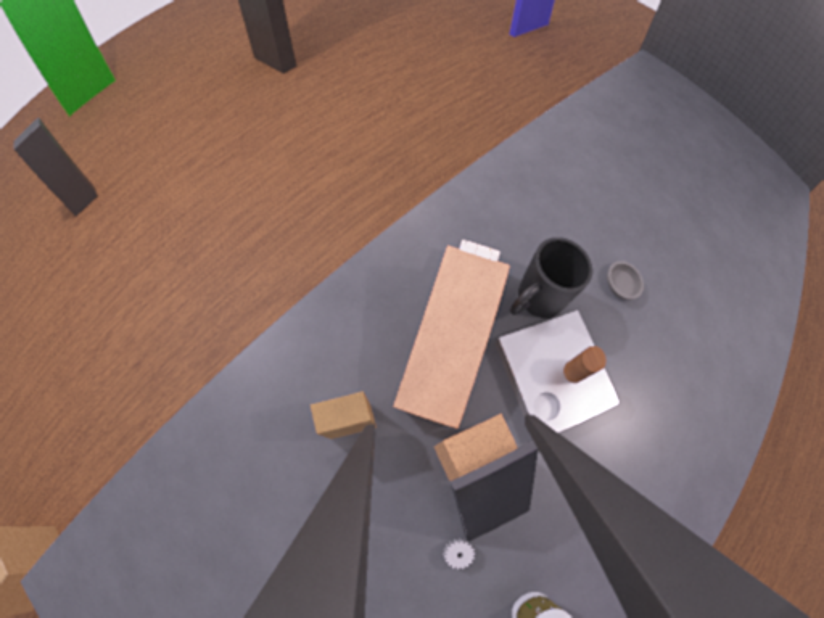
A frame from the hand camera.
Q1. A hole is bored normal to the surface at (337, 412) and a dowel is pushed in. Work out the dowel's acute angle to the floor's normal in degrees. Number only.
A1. 0

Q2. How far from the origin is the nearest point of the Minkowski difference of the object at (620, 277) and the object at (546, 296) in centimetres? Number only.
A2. 6.8

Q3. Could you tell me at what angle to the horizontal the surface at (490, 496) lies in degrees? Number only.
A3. 58

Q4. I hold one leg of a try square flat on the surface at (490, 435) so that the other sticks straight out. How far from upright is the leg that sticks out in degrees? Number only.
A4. 0

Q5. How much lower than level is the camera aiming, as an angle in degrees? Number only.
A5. 67

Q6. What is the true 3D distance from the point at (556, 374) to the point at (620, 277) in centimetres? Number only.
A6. 19.6

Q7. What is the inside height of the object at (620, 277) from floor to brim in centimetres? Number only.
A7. 1.2

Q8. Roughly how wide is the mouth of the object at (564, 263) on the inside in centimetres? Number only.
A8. 6.4

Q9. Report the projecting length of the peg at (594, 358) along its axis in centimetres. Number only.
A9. 5.5

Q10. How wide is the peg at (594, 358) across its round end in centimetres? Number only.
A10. 3.0

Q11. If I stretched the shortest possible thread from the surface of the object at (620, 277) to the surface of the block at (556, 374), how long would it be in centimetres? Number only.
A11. 7.5

